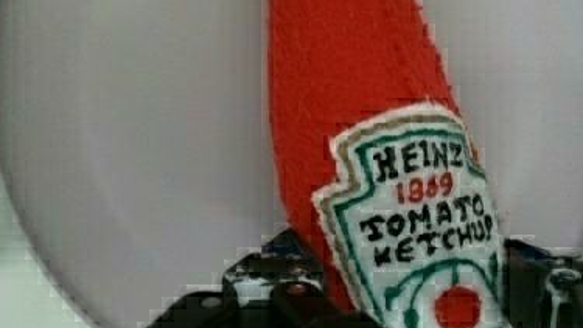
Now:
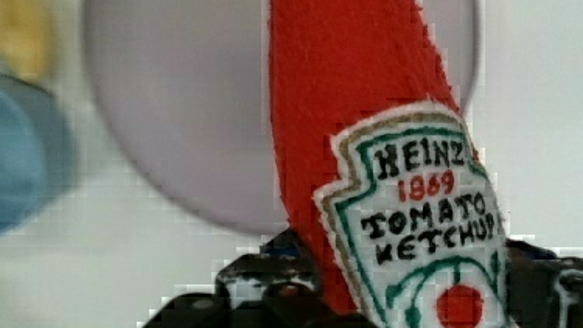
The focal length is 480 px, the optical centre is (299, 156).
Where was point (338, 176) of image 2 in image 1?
moved
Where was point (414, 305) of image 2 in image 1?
moved
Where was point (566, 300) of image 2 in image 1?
on the gripper
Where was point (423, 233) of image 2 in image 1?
moved
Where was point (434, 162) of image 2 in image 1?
moved
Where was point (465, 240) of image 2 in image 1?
moved
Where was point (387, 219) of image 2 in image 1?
moved
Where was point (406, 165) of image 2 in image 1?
moved
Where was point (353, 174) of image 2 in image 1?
moved
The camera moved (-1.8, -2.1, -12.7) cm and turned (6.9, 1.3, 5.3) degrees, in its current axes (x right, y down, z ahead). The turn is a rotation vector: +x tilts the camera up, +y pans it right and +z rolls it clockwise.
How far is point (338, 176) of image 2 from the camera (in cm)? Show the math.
Same point in image 1: it moved, so can't triangulate
Estimated depth ≈ 12.8 cm
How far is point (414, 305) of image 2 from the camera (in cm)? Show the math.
Same point in image 1: it moved, so can't triangulate
Estimated depth ≈ 12.8 cm
